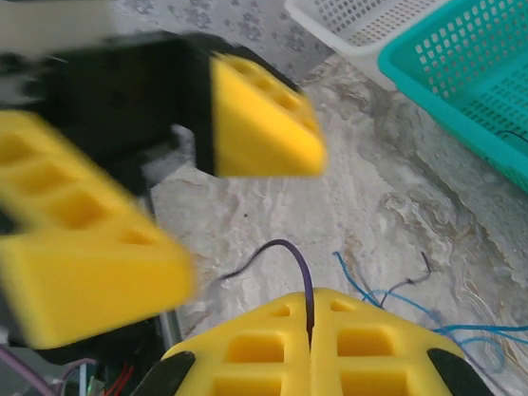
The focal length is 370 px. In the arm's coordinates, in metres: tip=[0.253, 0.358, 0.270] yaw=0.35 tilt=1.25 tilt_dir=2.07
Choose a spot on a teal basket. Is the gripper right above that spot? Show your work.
Teal basket: pixel (507, 59)
Where the gripper would land: below the picture
Gap right in the picture ≈ 0.167 m
Gap up in the picture ≈ 0.355 m
Picture right, in the arm's axes = (cos(yaw), sin(yaw)) = (cos(0.35), sin(0.35)) = (0.939, 0.343)
Picture up, in the arm's axes = (-sin(yaw), cos(yaw)) = (-0.343, 0.939)
Move = gap right * picture right + gap up * picture up = 0.167 * (0.939, 0.343) + 0.355 * (-0.343, 0.939) = (0.035, 0.391) m
Target = tip + move = (0.253, 0.358) + (0.035, 0.391) = (0.288, 0.749) m
Length of the move = sqrt(0.035^2 + 0.391^2) = 0.393 m
Lined up (within 0.02 m)? 0.393 >= 0.02, so no
